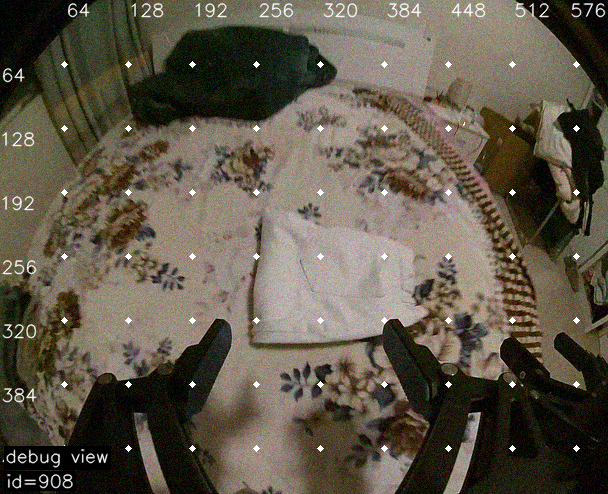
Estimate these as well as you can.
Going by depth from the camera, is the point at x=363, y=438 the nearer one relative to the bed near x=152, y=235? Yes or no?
yes
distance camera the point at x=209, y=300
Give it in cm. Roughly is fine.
The point at x=209, y=300 sits about 40 centimetres away.
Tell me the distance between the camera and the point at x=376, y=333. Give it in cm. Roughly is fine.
The point at x=376, y=333 sits about 35 centimetres away.
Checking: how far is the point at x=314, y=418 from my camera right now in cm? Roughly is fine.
It's roughly 31 centimetres from the lens.
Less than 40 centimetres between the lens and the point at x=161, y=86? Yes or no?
no
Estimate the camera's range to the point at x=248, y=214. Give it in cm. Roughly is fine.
Looks like 50 centimetres.
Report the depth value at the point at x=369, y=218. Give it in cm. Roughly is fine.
Around 52 centimetres.
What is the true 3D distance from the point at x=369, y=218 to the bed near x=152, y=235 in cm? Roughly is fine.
I'd say 51 centimetres.
